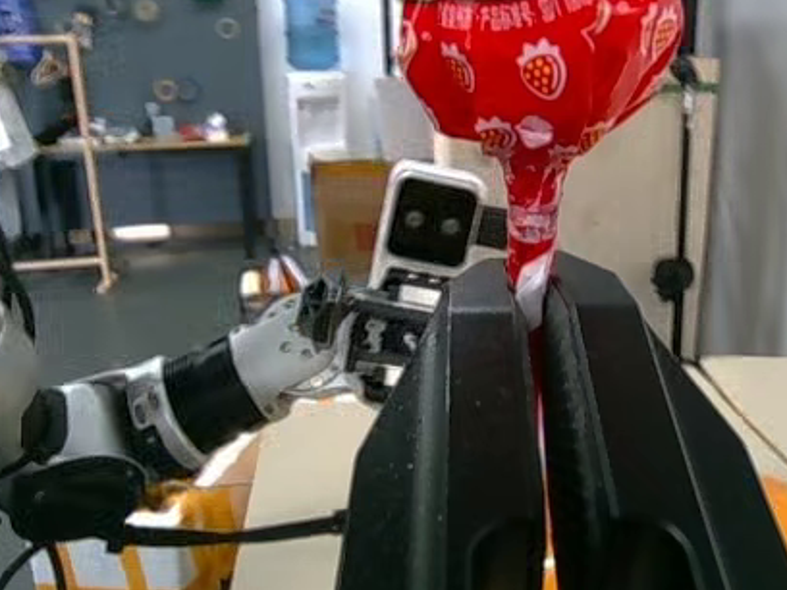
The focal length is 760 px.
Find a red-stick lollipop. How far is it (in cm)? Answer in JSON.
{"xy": [542, 2], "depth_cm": 8.2}
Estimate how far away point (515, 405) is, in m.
0.07
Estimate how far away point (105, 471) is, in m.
0.35
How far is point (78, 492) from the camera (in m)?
0.35
